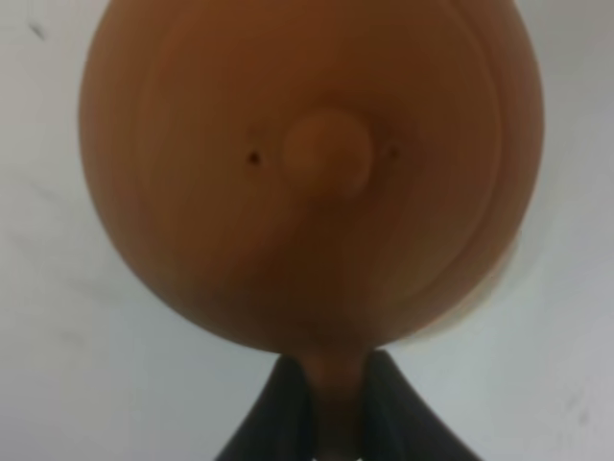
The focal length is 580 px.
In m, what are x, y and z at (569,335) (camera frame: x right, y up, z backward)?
(0.112, -0.043, -0.247)

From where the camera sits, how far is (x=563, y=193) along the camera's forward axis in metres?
0.226

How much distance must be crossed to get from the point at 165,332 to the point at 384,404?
160 mm

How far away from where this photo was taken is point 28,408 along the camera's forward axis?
244 millimetres

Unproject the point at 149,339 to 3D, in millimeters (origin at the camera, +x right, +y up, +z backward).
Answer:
(-64, -43, -236)

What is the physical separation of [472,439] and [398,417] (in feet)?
0.641

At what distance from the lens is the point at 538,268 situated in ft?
0.774

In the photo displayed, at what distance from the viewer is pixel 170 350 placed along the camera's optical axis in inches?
9.39

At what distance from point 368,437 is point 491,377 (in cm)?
16.8

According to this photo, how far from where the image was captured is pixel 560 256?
0.235m

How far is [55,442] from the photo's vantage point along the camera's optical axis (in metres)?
0.250

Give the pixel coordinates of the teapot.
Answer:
[312, 162]

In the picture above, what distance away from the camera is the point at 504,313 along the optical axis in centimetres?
24.2

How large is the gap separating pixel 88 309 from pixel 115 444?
0.065m

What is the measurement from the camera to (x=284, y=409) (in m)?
0.093
